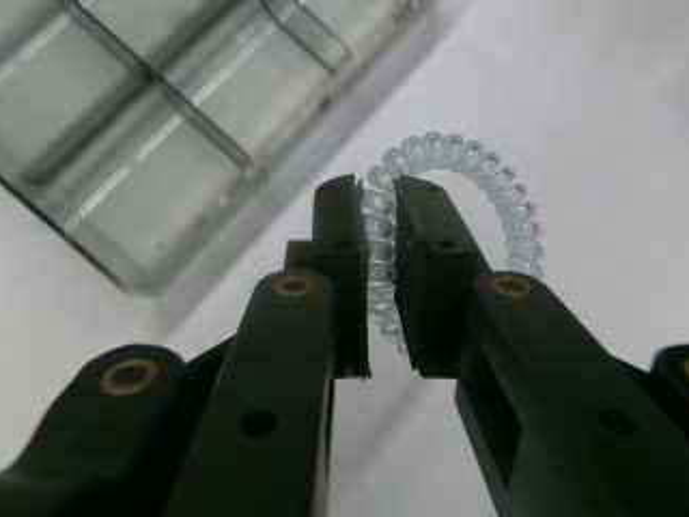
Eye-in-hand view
> The spot at pixel 491,253 vs the spot at pixel 54,390, which is nearer the lens?
the spot at pixel 54,390
> The box located at 110,119 vs the spot at pixel 479,322, which is nearer the lens?
the spot at pixel 479,322
> The spot at pixel 489,158 vs the spot at pixel 24,330, which is nearer the lens?
the spot at pixel 489,158
> Tell me the distance between the camera and the spot at pixel 244,259. A rough figure will do.
20 cm
> How far back from the lens is the spot at pixel 268,229? A rough figure will do.
20 cm
